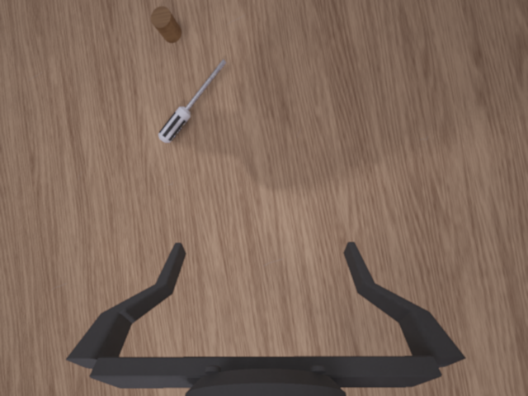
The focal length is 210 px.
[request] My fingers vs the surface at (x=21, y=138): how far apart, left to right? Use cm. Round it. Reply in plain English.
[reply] Laterally, the surface at (x=21, y=138) lies away from the gripper tips by 30 centimetres left.
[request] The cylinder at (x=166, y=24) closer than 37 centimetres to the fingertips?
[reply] yep
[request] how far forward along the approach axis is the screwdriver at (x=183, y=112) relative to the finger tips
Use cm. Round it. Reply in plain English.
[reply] For the fingertips to be even with the screwdriver at (x=183, y=112), the arm must advance 14 centimetres.
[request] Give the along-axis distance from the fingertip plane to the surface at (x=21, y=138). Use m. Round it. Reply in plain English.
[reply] The remaining forward travel before the fingers are even with the surface at (x=21, y=138) is 0.17 metres.
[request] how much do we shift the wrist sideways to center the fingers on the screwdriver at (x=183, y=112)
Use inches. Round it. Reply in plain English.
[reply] Relative to the jaws, the side-to-side position of the screwdriver at (x=183, y=112) is 3 inches left.
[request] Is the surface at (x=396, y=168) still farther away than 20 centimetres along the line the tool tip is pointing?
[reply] nope
